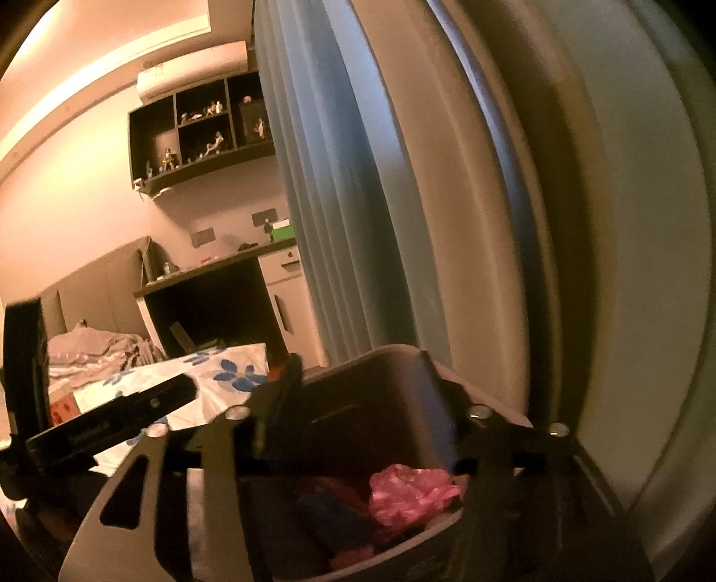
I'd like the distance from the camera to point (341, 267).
about 73.6 centimeters

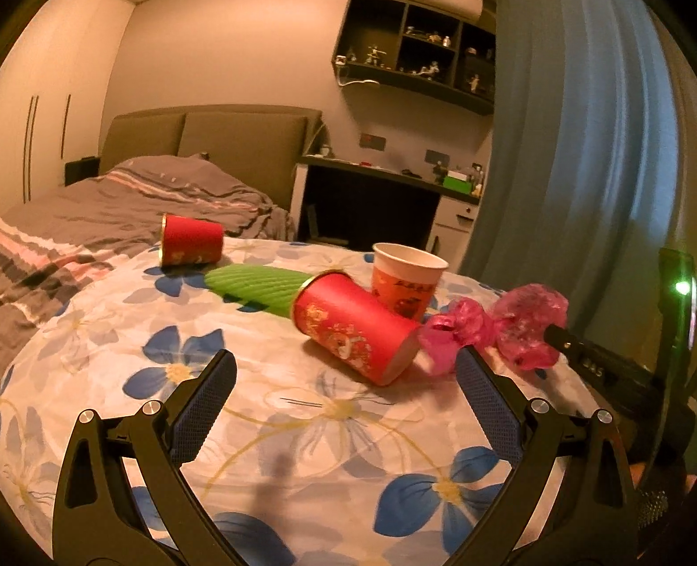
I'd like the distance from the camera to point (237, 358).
about 19.4 centimeters

